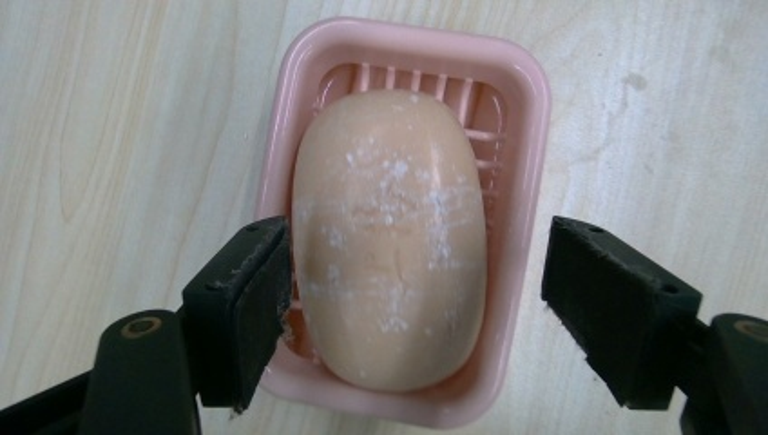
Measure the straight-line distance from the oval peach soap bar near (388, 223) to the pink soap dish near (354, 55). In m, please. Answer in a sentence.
The distance of the oval peach soap bar near (388, 223) from the pink soap dish near (354, 55) is about 0.059 metres.

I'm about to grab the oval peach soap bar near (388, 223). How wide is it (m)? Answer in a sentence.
The width of the oval peach soap bar near (388, 223) is 0.056 metres.

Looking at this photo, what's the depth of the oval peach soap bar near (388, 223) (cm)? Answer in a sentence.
The oval peach soap bar near (388, 223) is at a depth of 10.8 centimetres.

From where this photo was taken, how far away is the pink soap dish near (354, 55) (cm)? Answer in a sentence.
The depth of the pink soap dish near (354, 55) is 12.8 centimetres.

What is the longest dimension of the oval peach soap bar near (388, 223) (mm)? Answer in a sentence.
The estimate for the length of the oval peach soap bar near (388, 223) is 89 millimetres.

